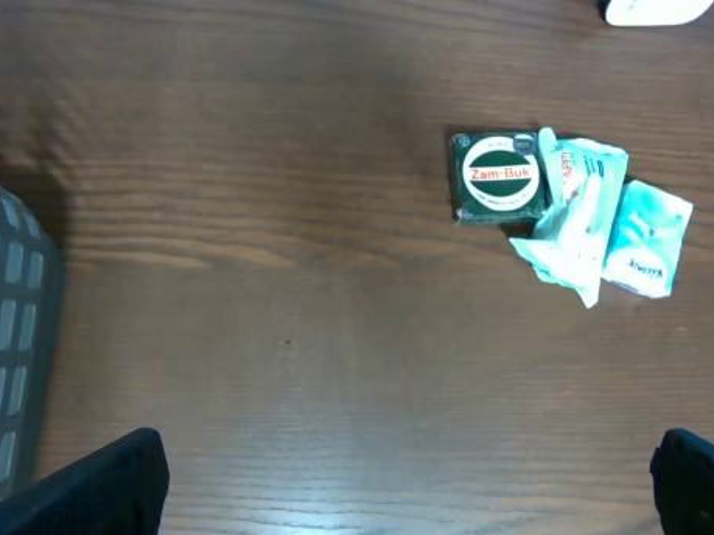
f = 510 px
the dark green Zam-Buk tin aperture needed	6.5 cm.
the packet at <655, 212> to the dark green Zam-Buk tin at <500, 188> straight line	11.5 cm.
the packet at <655, 212> end-to-end length	7.8 cm.
